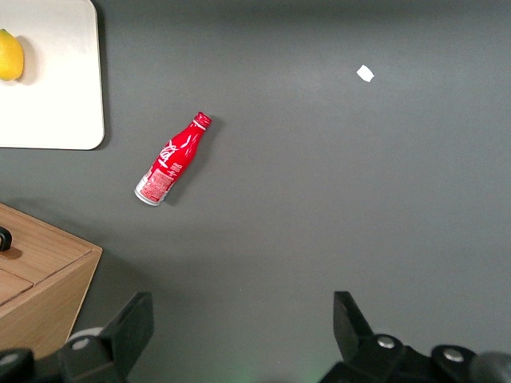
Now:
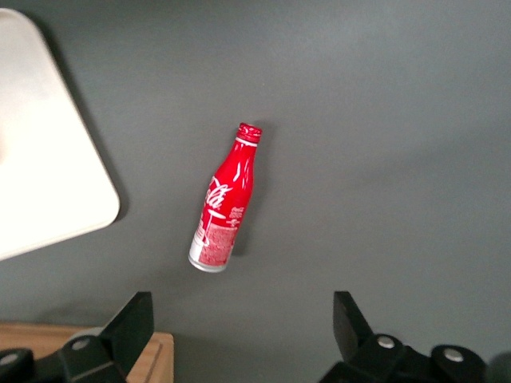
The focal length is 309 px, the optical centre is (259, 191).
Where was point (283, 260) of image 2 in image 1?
[200, 219]
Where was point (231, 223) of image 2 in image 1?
[170, 173]
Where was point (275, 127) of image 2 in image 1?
[224, 124]
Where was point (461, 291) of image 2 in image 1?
[321, 289]
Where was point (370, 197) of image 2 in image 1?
[273, 194]
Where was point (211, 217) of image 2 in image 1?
[159, 165]
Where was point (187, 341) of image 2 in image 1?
[111, 257]
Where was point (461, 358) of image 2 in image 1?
on the gripper
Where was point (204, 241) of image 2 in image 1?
[148, 179]
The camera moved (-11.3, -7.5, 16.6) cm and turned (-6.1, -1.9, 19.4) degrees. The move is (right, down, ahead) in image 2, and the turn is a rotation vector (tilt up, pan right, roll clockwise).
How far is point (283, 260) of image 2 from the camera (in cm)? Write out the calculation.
Match in image 1: (200, 219)
Lens distortion: small
Corrected for the turn = (200, 219) rotated by (6.1, 1.9, -19.4) degrees = (218, 203)
Parallax in x = 218 - 283 = -65 px
Pixels from centre = 218 - 259 = -41 px
Depth = (focal length · move right - pixels from centre · move ahead) / parallax = (309 · (-11.3) - (-41) · 16.6) / (-65) = (-3491.7 - (-680.6)) / (-65) = -2811.1 / (-65) = 43.2 cm
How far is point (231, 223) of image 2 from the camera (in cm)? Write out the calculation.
Match in image 1: (170, 173)
Lens distortion: small
Corrected for the turn = (170, 173) rotated by (6.1, 1.9, -19.4) degrees = (174, 170)
Parallax in x = 174 - 231 = -57 px
Pixels from centre = 174 - 259 = -85 px
Depth = (focal length · move right - pixels from centre · move ahead) / parallax = (309 · (-11.3) - (-85) · 16.6) / (-57) = (-3491.7 - (-1411)) / (-57) = -2080.7 / (-57) = 36.5 cm
